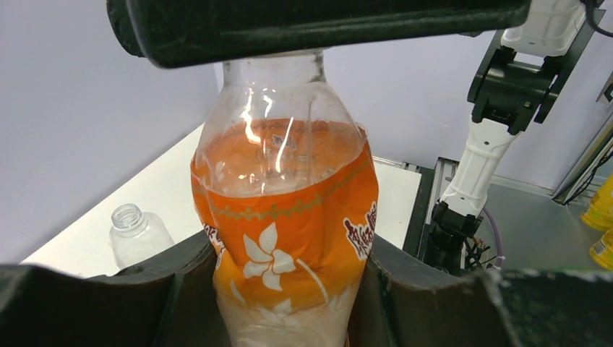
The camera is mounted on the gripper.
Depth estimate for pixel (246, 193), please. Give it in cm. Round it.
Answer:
7 centimetres
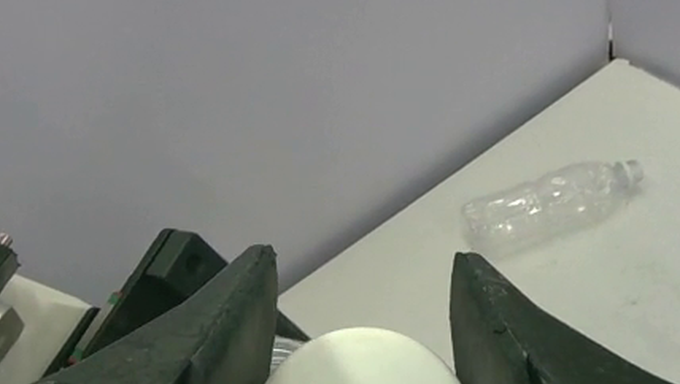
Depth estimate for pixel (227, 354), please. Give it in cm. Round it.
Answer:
10 centimetres
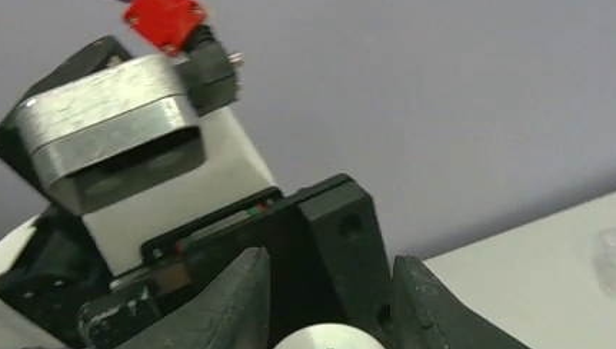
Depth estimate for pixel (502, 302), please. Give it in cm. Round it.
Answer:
73 centimetres
